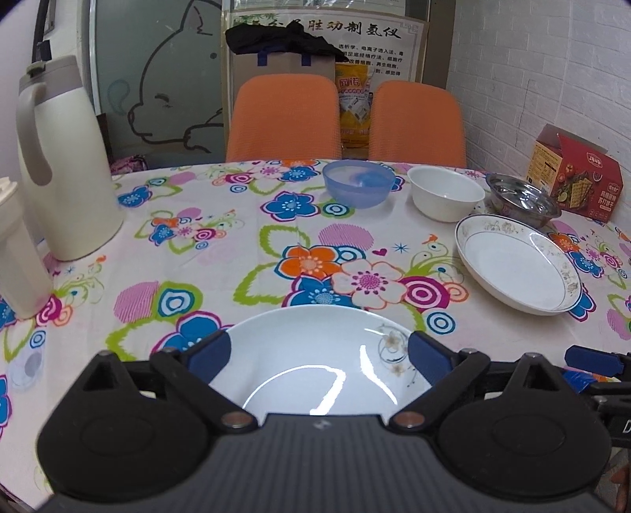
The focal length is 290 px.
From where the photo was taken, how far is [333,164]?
1.343 ft

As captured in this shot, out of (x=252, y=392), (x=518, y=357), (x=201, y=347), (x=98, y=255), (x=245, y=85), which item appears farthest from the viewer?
(x=245, y=85)

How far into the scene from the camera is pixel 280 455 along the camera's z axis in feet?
0.153

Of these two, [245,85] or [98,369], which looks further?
[245,85]

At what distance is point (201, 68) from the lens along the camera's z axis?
1.098 meters

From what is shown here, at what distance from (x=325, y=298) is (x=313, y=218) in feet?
0.457

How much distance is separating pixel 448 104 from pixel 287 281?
0.966 meters

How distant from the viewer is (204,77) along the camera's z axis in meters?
1.130

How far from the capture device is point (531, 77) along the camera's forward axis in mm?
639

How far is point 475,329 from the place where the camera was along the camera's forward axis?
0.237m

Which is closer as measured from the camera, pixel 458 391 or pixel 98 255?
pixel 458 391

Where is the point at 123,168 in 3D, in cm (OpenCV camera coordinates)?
(-99.5, -46.3, 114.2)

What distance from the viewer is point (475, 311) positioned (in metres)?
0.254

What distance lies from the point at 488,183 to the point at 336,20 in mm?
1152

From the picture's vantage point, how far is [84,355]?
18.2cm

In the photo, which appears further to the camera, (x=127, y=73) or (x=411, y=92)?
(x=127, y=73)

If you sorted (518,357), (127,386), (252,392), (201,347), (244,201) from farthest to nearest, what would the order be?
1. (244,201)
2. (518,357)
3. (252,392)
4. (201,347)
5. (127,386)

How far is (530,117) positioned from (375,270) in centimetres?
88.2

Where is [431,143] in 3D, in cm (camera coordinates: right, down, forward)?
(36.7, -41.4, 91.8)

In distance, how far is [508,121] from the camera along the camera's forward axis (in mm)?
818

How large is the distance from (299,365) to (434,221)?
10.93 inches

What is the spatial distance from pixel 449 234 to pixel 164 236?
358 mm

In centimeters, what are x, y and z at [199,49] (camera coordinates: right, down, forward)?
(-60.0, -101.2, 103.1)
